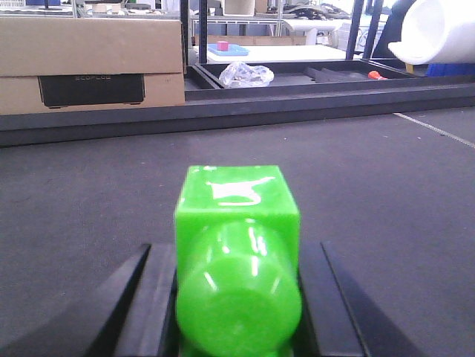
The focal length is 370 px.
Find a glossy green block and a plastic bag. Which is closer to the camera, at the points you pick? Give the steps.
Glossy green block: pixel (238, 219), depth: about 9.6 cm
Plastic bag: pixel (240, 74), depth: about 174.3 cm
Compare the depths: 9.6 < 174.3
Closer: glossy green block
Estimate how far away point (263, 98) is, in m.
1.262
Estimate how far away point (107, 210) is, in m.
0.655
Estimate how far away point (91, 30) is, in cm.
85.0
